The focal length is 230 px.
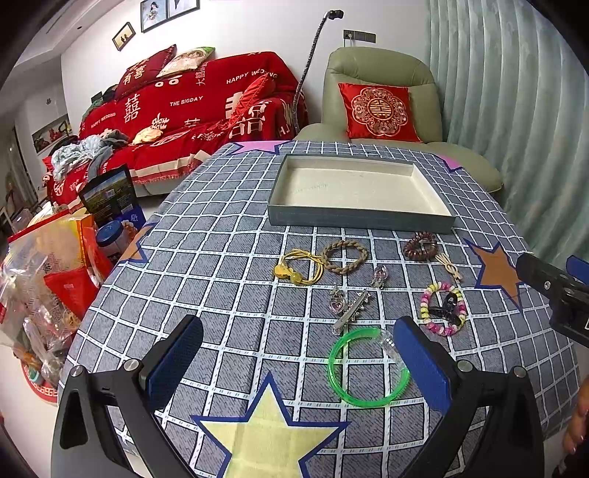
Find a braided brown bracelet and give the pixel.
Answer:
(345, 256)

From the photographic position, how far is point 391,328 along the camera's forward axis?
208 millimetres

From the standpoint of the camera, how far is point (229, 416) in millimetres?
150

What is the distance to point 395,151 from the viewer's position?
22.42 inches

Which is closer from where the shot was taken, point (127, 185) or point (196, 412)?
point (196, 412)

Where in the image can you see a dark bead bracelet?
(420, 245)

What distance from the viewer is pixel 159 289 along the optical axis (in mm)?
248

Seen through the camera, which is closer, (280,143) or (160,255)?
(160,255)

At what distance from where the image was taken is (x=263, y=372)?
0.596 feet

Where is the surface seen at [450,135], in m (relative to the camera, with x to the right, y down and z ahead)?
(0.987, -0.750, 1.071)

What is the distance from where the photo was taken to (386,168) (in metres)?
0.447

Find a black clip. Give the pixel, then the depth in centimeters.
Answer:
(443,308), 20.4 centimeters

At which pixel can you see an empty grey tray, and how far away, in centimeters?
(359,220), 30.8 centimeters

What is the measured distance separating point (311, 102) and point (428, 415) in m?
1.830

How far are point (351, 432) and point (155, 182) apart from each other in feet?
4.979

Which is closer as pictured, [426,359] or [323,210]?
[426,359]

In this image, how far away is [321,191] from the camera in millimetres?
389

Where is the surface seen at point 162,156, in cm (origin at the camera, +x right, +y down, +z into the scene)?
(-78.3, -55.4, 106.7)

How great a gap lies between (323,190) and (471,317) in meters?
0.312

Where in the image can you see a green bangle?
(368, 368)

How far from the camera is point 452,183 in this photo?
0.451 m

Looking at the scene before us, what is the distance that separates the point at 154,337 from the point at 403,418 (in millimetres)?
259

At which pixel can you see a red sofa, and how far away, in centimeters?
(191, 110), 135.2 centimeters
